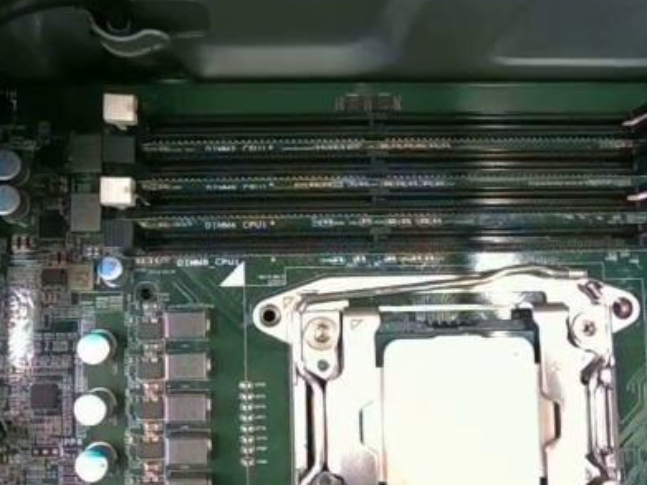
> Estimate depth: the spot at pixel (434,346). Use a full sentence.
The camera is separated from the spot at pixel (434,346) by 6.5 inches.
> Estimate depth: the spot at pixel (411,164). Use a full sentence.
The camera is separated from the spot at pixel (411,164) by 7.0 inches.
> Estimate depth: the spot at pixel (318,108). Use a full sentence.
The camera is separated from the spot at pixel (318,108) by 7.0 inches.
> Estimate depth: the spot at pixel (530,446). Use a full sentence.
The camera is separated from the spot at pixel (530,446) by 6.5 inches.
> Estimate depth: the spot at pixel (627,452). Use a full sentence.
The camera is separated from the spot at pixel (627,452) by 6.9 inches.
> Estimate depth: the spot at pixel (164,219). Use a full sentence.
The camera is separated from the spot at pixel (164,219) by 6.6 inches.
